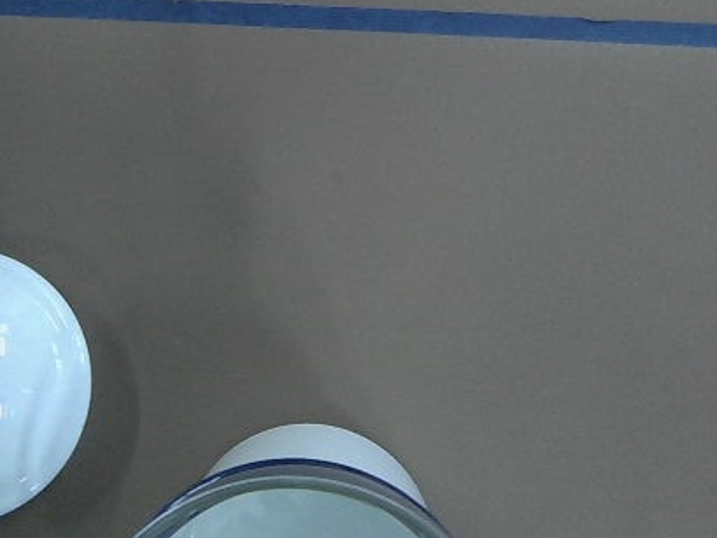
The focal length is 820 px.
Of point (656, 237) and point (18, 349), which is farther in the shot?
point (656, 237)

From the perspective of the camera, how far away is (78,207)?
32.4cm

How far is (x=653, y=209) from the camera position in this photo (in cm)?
32.9

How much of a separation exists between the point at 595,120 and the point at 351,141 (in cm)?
9.7

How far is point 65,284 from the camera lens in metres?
0.323

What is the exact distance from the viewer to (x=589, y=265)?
328mm

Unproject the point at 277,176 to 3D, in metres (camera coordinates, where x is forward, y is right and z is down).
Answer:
(0.326, -0.032, -0.037)

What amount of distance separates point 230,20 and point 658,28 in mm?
172

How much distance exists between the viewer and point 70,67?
325 mm

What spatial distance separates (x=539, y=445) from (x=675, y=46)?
0.168 metres

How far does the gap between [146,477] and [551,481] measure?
0.520 feet

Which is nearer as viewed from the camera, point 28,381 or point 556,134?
point 28,381

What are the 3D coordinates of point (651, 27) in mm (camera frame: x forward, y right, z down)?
(331, 117, -97)

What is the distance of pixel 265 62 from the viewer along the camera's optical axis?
326mm

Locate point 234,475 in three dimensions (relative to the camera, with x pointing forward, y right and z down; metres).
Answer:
(0.214, -0.033, 0.054)

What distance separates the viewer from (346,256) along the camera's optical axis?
0.326 meters

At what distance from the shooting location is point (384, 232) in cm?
32.6

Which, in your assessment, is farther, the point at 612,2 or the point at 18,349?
the point at 612,2

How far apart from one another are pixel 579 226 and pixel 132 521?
0.212 m

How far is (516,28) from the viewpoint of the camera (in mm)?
329

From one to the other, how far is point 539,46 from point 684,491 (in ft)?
0.601
